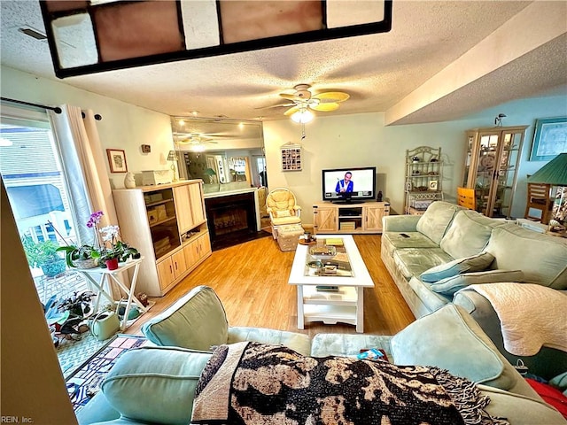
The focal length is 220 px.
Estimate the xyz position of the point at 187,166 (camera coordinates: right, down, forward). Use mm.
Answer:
(-1803, -872, 4160)

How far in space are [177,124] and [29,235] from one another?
2.69 metres

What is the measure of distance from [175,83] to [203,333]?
93.6 inches

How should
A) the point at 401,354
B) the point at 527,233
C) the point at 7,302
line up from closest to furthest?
the point at 7,302, the point at 401,354, the point at 527,233

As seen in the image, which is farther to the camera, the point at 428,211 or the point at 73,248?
the point at 428,211

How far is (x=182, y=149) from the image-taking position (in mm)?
4074

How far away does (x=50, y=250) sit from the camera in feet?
6.77

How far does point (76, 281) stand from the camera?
7.64 ft

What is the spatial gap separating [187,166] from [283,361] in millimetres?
4139

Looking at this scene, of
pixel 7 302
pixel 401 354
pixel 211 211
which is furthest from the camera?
pixel 211 211

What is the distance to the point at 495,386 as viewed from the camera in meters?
0.70

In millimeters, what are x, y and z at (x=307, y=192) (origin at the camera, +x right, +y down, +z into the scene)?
(544, -445, 4957)

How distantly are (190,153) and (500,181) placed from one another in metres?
5.81

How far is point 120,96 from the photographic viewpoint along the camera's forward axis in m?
2.61

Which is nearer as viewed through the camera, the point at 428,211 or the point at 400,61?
the point at 400,61

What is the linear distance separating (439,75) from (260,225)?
3.91m

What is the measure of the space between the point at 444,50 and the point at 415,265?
6.35 feet

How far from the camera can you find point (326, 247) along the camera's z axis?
2.55 metres

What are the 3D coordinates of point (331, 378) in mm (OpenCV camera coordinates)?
(134, 463, 618)

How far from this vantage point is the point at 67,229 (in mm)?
2238

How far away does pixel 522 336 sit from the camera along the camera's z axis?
1112 millimetres

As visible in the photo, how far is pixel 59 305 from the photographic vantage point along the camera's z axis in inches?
82.0

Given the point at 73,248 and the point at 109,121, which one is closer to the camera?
the point at 73,248
